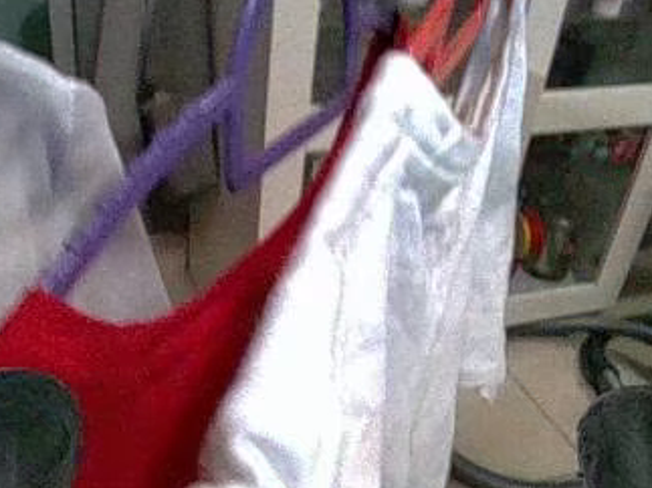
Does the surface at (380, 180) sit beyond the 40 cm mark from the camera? Nope
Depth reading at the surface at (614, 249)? 142.3 cm
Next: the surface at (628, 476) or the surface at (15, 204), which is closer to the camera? The surface at (628, 476)
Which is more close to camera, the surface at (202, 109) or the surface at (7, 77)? The surface at (202, 109)
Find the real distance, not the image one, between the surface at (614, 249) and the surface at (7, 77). 128.9 cm
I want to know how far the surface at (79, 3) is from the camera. 132.6 cm
